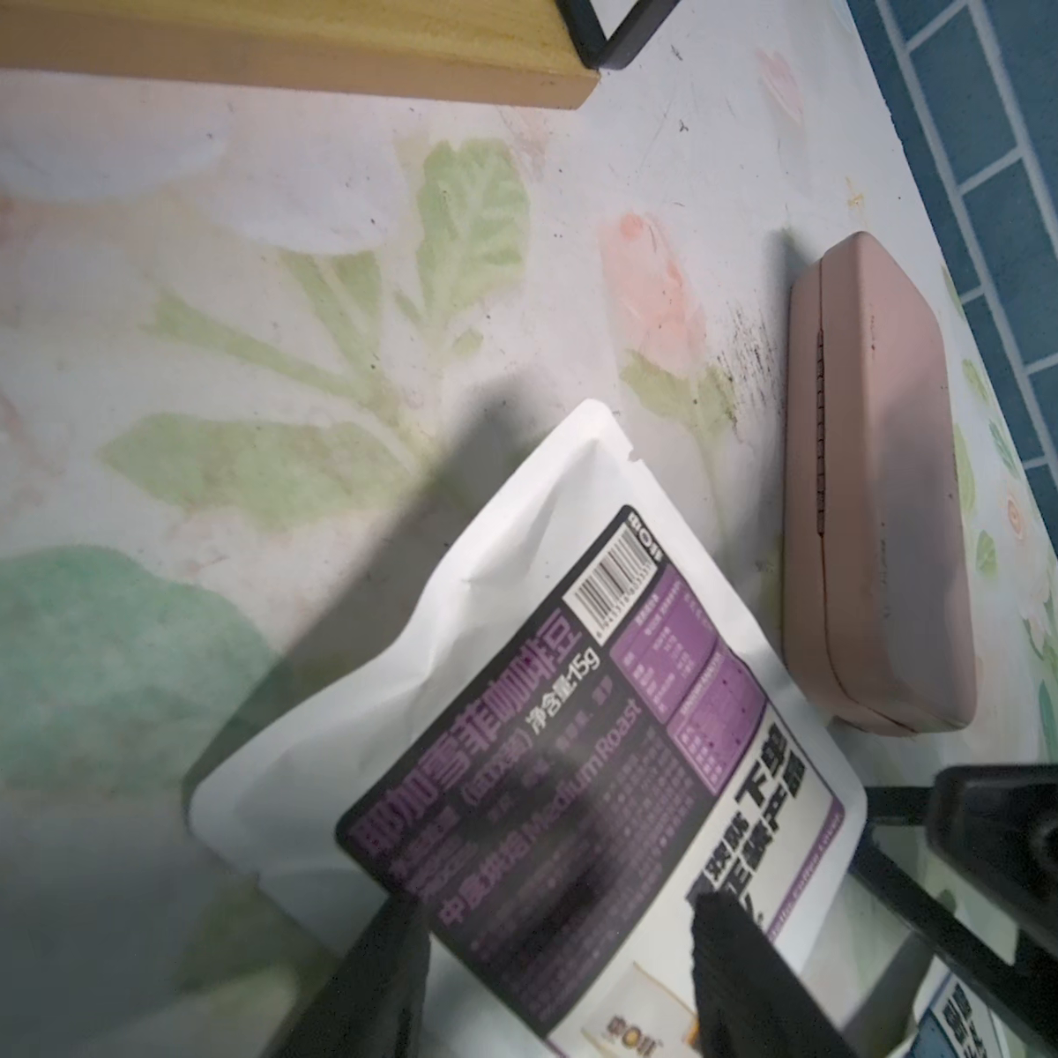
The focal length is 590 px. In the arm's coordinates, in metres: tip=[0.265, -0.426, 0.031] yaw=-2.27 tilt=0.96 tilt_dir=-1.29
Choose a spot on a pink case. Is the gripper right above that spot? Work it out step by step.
Pink case: at (879, 648)
Spot straight below the gripper: (537, 896)
Gap right in the image ~ 0.101 m
Gap up in the image ~ 0.047 m
Image right, in the arm's axes = (cos(yaw), sin(yaw)) = (cos(-2.27), sin(-2.27)) = (-0.644, -0.765)
Image up, in the arm's axes = (-sin(yaw), cos(yaw)) = (0.765, -0.644)
Move = gap right * image right + gap up * image up = 0.101 * (-0.644, -0.765) + 0.047 * (0.765, -0.644) = (-0.029, -0.108) m
New position = tip + move = (0.265, -0.426) + (-0.029, -0.108) = (0.236, -0.534) m
Length of the move = sqrt((-0.029)**2 + (-0.108)**2) = 0.112 m
Lined up (within 0.02 m)? 0.112 >= 0.02, so no
